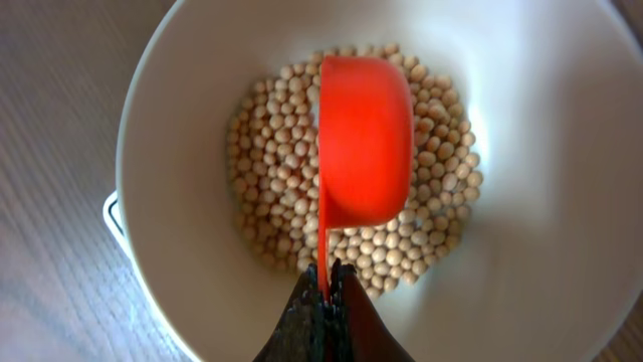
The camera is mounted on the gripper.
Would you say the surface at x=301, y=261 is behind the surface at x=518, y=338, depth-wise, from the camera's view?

yes

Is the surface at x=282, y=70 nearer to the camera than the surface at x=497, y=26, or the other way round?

surface at x=497, y=26

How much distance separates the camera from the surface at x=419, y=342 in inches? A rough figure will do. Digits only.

5

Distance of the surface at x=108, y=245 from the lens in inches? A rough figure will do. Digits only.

9

